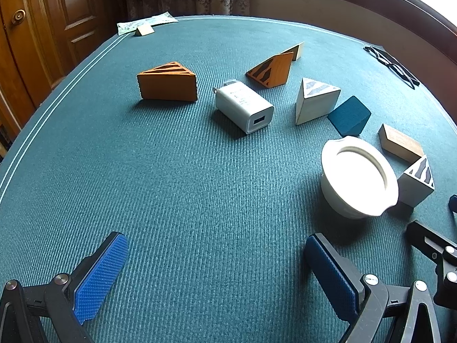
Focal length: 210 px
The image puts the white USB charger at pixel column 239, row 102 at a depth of 15.6 cm.
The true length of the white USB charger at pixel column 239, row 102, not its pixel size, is 4.9 cm.
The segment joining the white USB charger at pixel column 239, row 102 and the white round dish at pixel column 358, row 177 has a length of 10.4 cm.
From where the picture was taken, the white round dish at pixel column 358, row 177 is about 11.6 cm away.
